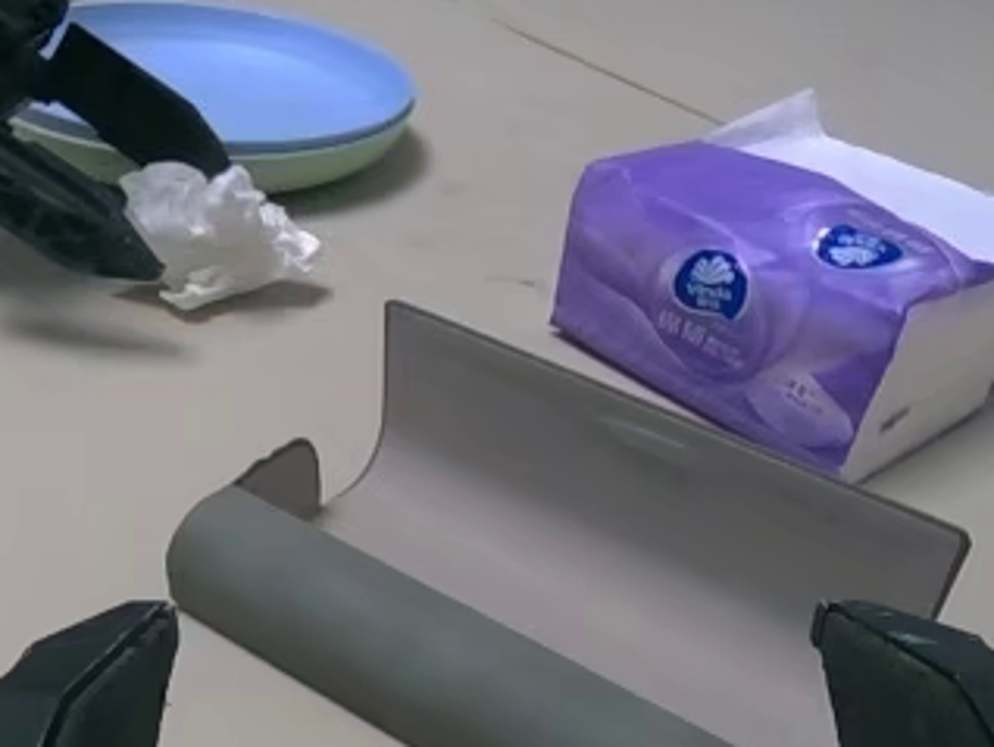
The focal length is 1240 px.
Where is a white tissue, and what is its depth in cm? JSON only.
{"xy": [220, 242], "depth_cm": 40.8}
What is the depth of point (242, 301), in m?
0.430
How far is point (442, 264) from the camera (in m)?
0.473
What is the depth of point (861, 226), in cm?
35.8
